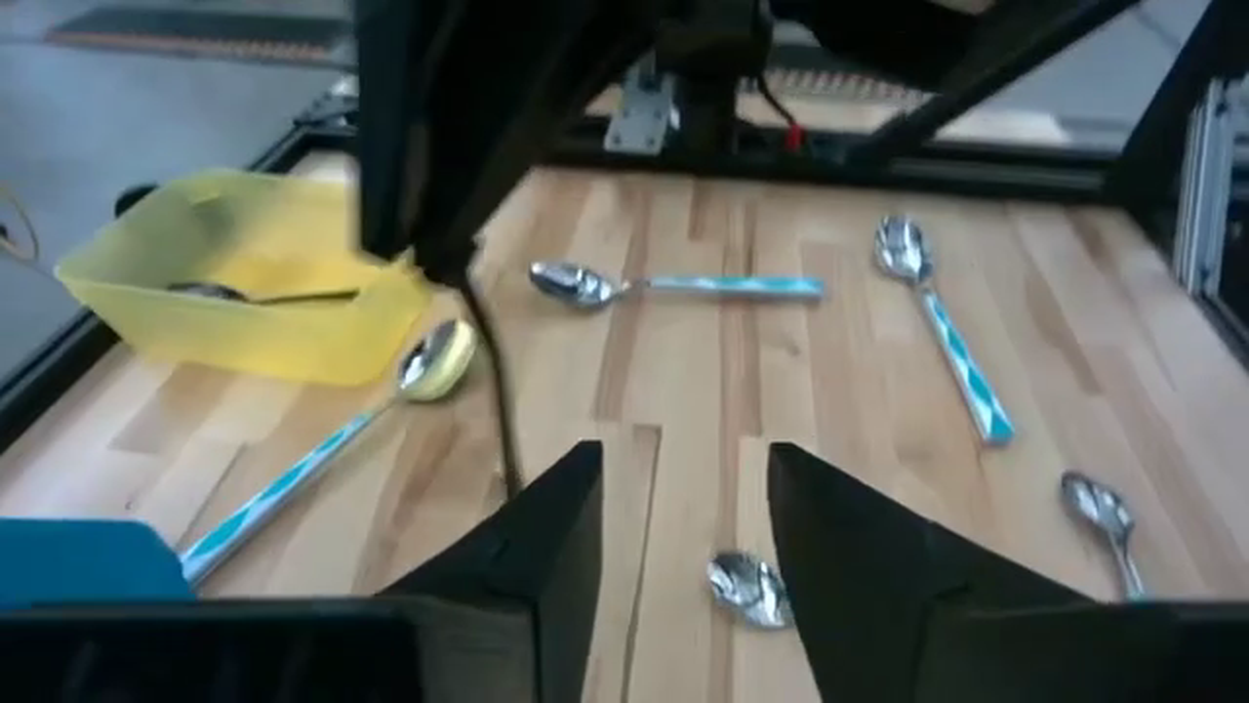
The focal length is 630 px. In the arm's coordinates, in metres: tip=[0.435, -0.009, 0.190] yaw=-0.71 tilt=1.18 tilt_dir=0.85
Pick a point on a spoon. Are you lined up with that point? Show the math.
Spoon: at (904, 256)
Where the gripper would land, going straight down: below the picture
Gap right in the picture ≈ 0.191 m
Gap up in the picture ≈ 0.319 m
Picture right, in the arm's axes = (cos(yaw), sin(yaw)) = (cos(-0.71), sin(-0.71)) = (0.758, -0.652)
Picture up, in the arm's axes = (-sin(yaw), cos(yaw)) = (0.652, 0.758)
Move = gap right * picture right + gap up * picture up = 0.191 * (0.758, -0.652) + 0.319 * (0.652, 0.758) = (0.353, 0.117) m
New position = tip + move = (0.435, -0.009) + (0.353, 0.117) = (0.788, 0.108) m
Distance to move = sqrt(0.353^2 + 0.117^2) = 0.372 m
Lined up (within 0.02 m)? 0.372 >= 0.02, so no
